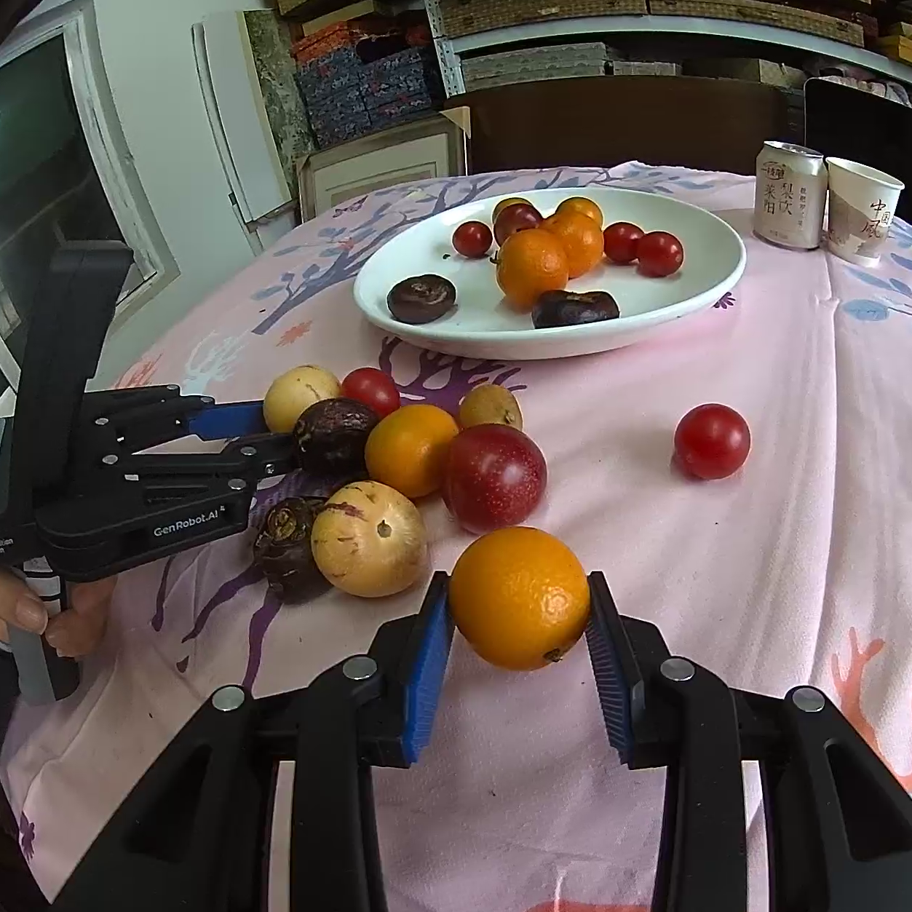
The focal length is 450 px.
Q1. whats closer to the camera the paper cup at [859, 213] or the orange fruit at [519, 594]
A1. The orange fruit.

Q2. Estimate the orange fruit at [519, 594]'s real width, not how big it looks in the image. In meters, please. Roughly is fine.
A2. 0.04 meters.

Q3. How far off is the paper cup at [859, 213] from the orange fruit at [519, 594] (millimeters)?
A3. 379 millimeters.

